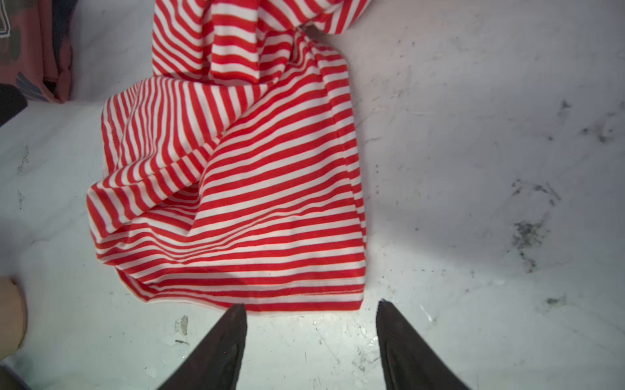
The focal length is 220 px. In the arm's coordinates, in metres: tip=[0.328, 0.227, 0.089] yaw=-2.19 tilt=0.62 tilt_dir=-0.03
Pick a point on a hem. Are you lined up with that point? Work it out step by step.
Hem: pixel (287, 301)
Spot straight below the gripper: (340, 268)
Offset right in the image ≈ -0.039 m
Offset up in the image ≈ -0.026 m
Image right, in the arm's axes = (cos(yaw), sin(yaw)) = (cos(-2.19), sin(-2.19)) = (-0.580, -0.814)
Image up, in the arm's axes = (-sin(yaw), cos(yaw)) = (0.814, -0.580)
Move = offset right × image right + offset up × image up = -0.039 × (-0.580, -0.814) + (-0.026) × (0.814, -0.580) = (0.001, 0.047) m
New position = tip + move = (0.328, 0.227) + (0.001, 0.047) = (0.329, 0.274) m
Distance to move = √(0.001² + 0.047²) = 0.047 m
Lined up (within 0.02 m)? 0.047 ≥ 0.02, so no
